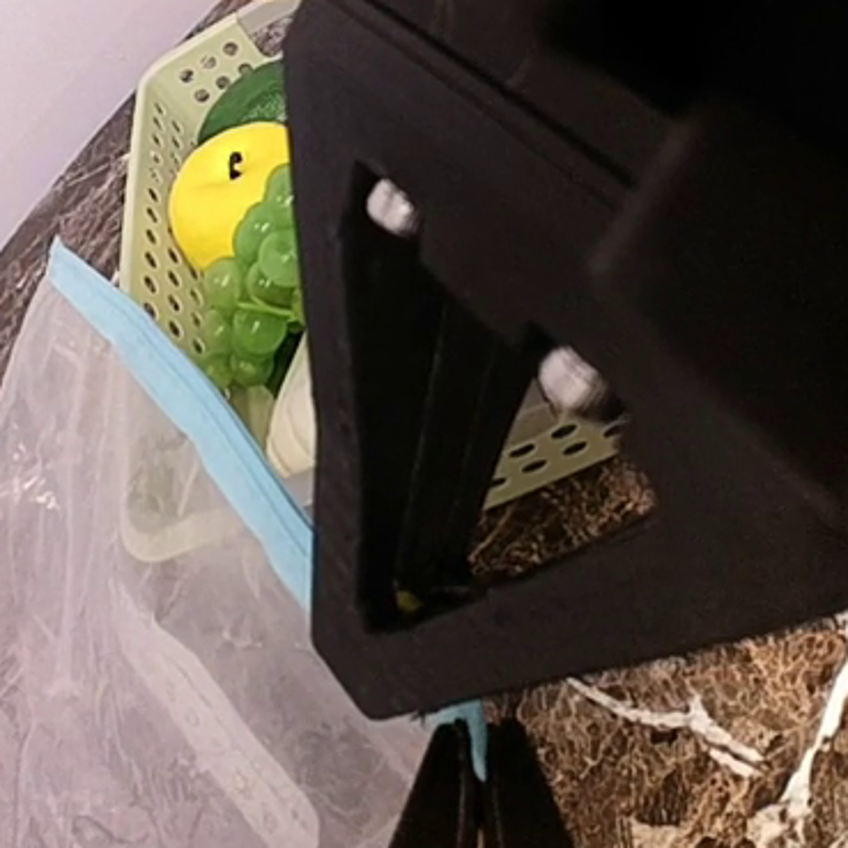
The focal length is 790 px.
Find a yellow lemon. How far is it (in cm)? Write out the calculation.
Pixel: (224, 175)
Edge pixels: (182, 249), (260, 121)
Span in pixels = √((260 − 182)² + (249 − 121)²) = 150 px
Real span ≈ 6.8 cm
Depth = focal length × real span ÷ span in pixels = 790 × 6.8 ÷ 150 = 35.8 cm
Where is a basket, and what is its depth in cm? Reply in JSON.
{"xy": [552, 446], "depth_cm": 25.3}
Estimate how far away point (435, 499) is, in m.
0.088
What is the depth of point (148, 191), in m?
0.344
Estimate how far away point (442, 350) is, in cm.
7.9
